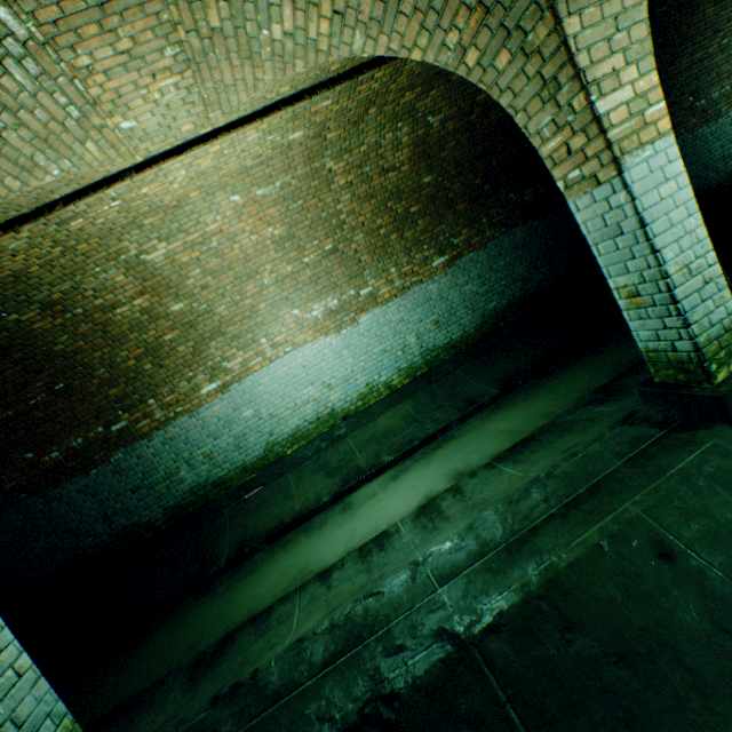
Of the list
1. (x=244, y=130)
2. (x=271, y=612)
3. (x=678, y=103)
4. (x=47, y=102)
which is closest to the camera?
(x=47, y=102)

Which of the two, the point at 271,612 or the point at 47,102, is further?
the point at 271,612

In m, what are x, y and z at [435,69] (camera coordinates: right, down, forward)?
(0.94, -4.05, 4.99)

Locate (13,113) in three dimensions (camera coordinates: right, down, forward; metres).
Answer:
(-2.47, -1.77, 2.57)

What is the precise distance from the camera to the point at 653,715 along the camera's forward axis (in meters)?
1.57

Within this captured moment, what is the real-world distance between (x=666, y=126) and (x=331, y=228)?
4.96 m

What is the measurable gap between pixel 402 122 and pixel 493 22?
3888mm

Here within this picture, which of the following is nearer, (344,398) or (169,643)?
(169,643)

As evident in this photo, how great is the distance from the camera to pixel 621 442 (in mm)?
2834

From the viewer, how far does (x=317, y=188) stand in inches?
233

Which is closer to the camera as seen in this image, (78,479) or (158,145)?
(158,145)

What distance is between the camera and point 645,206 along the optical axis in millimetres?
2348

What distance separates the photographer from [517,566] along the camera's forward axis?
227 cm

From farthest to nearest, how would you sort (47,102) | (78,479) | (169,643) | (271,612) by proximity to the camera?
1. (78,479)
2. (169,643)
3. (271,612)
4. (47,102)

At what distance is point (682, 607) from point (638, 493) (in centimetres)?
65

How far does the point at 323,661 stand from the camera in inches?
93.2

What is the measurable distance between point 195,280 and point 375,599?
537 cm

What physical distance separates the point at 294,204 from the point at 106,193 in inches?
107

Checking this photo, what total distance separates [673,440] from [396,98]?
18.1ft

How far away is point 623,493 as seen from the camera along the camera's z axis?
2.37 meters

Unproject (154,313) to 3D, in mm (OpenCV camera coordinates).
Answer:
(-3453, -851, 5988)

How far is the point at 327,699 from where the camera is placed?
210cm

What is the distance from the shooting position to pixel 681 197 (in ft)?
7.86
